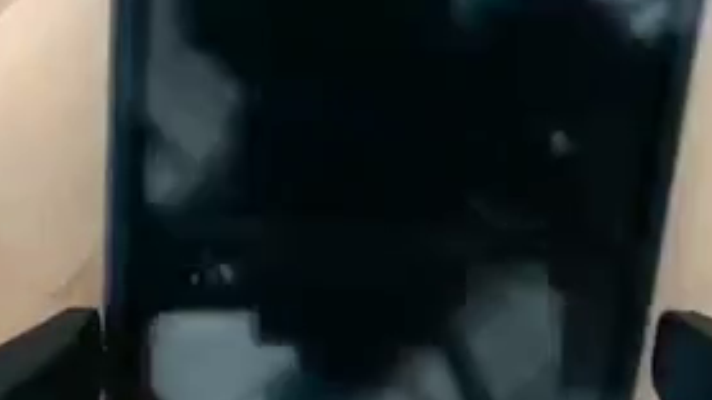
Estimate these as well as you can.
For this image, determine the depth of the point seen at (405, 142). (in cm) Answer in a sentence.
From the lens, the point seen at (405, 142) is about 10.0 centimetres away.

Tell me the distance from the camera to point (641, 165). (in cm) Answer in a sentence.
The z-distance from the camera to point (641, 165) is 10.2 centimetres.

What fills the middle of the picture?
It is a dark, glossy, rectangular object with pale reflections on it.

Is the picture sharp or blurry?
Blurry.

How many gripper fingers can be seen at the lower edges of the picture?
Two.

